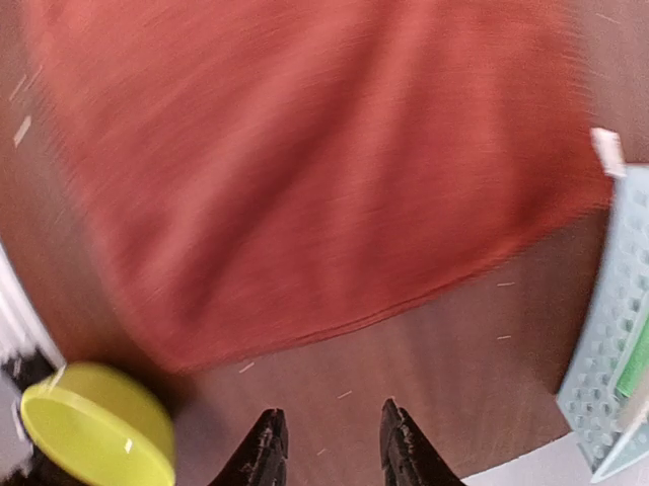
Q1. After turning this image 90 degrees to the left, is the small white tag near (606, 144) in the top or bottom half? Answer in JSON.
A1. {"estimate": "top"}

Q2. Should a hand pushing the small white tag near (606, 144) toward the gripper rest on its right side, camera's view? Answer in JSON.
A2. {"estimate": "yes"}

